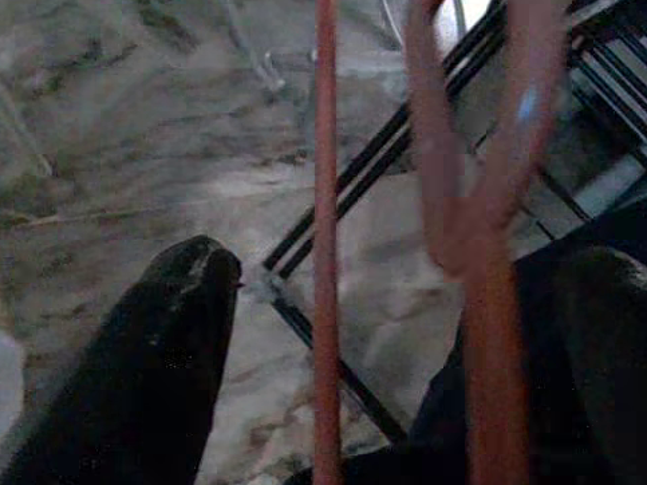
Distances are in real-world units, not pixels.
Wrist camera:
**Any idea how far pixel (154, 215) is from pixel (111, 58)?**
About 13 in

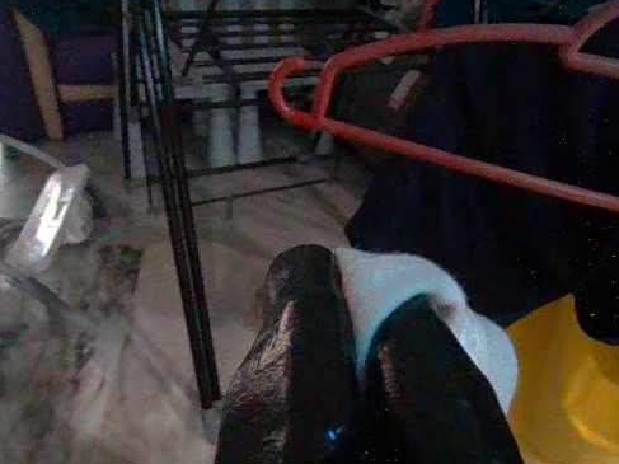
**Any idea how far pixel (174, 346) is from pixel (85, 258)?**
About 13 in

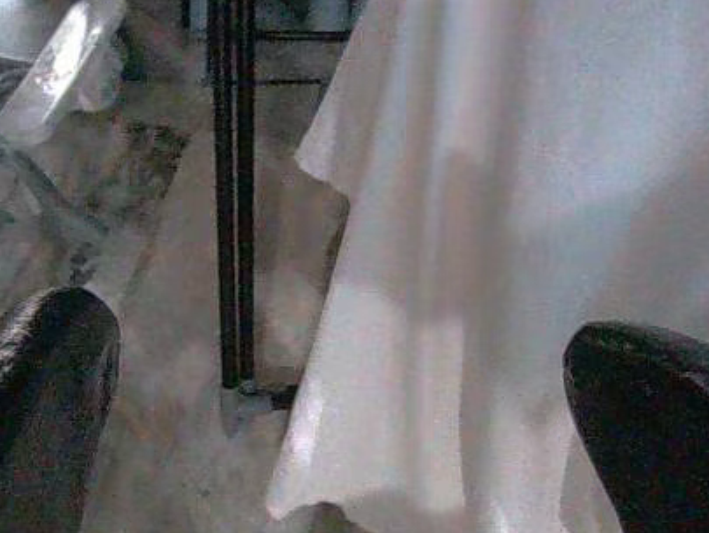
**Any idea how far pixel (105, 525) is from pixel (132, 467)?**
About 3 in

